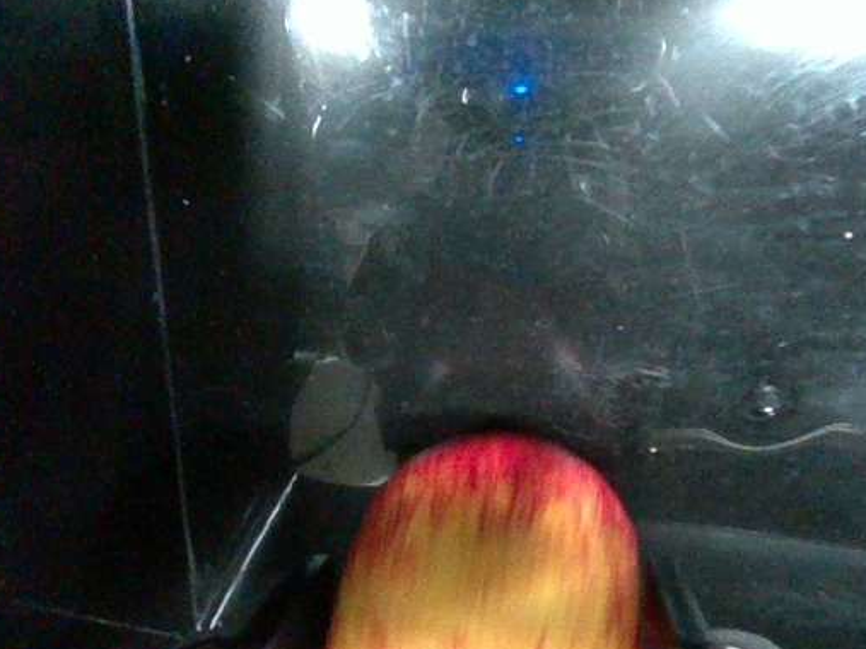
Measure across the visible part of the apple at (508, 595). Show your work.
Real size ≈ 5.9 cm
Endpoints: (339, 595), (637, 595)
Size in the image = 637 - 339 = 298 px
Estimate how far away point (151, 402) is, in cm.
16.8
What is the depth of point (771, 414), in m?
0.17
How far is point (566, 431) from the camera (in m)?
0.17
